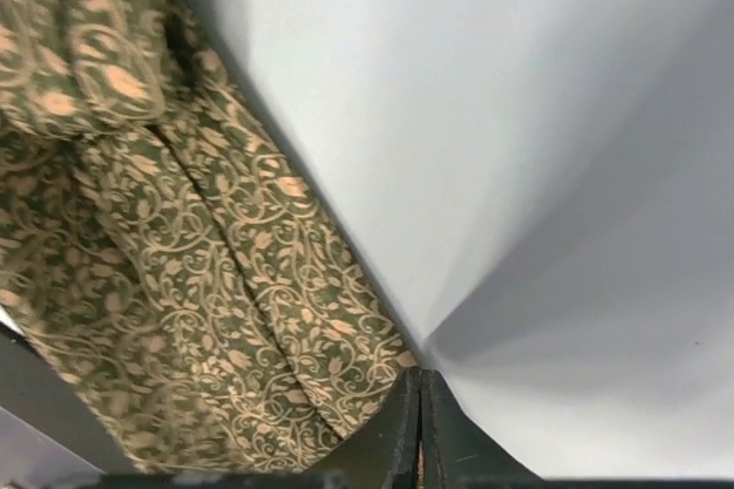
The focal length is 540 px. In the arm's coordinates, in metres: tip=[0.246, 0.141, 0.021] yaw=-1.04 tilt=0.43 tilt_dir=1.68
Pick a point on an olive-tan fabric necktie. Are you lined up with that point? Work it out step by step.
Olive-tan fabric necktie: pixel (186, 260)
Where the gripper would land: (432, 341)
Offset right in the image ≈ -0.068 m
Offset up in the image ≈ 0.022 m
Image right, in the arm's axes = (cos(yaw), sin(yaw)) = (cos(-1.04), sin(-1.04)) = (0.506, -0.862)
Image up, in the arm's axes = (-sin(yaw), cos(yaw)) = (0.862, 0.506)
Move = offset right × image right + offset up × image up = -0.068 × (0.506, -0.862) + 0.022 × (0.862, 0.506) = (-0.015, 0.070) m
Target = tip + move = (0.246, 0.141) + (-0.015, 0.070) = (0.231, 0.211) m
Distance to move = √((-0.015)² + 0.070²) = 0.072 m
Lined up (within 0.02 m)? 0.072 ≥ 0.02, so no
